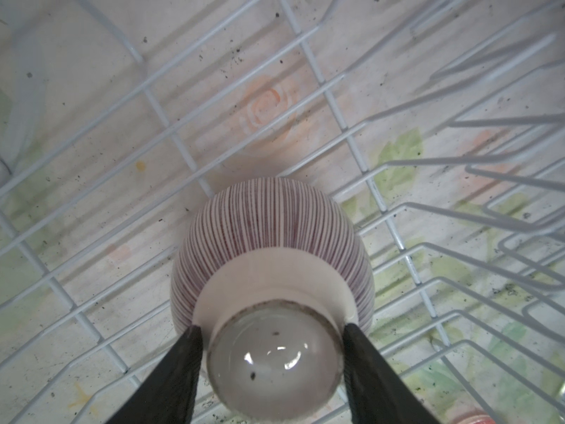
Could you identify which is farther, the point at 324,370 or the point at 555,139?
the point at 555,139

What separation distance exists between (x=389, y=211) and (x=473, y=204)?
0.194 ft

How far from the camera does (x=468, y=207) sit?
171 mm

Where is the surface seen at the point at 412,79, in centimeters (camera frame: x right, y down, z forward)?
(8.1, -7.8, 15.0)

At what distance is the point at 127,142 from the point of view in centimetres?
14.5

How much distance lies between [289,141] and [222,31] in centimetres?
7.1

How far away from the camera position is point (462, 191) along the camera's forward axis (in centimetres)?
16.8

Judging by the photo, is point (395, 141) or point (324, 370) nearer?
point (324, 370)

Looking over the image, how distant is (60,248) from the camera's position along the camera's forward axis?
0.514 ft

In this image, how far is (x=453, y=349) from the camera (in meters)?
0.196

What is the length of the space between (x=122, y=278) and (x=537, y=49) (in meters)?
0.297

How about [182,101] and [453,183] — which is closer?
[182,101]

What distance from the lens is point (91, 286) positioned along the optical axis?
16.4 centimetres

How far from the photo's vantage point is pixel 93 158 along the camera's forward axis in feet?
0.479

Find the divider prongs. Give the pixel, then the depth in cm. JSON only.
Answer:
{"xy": [530, 220], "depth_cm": 17.7}

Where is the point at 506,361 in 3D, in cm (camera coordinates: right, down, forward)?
(17.9, 11.2, 20.2)

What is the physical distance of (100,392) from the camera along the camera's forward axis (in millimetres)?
181

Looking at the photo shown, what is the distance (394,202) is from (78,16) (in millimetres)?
221
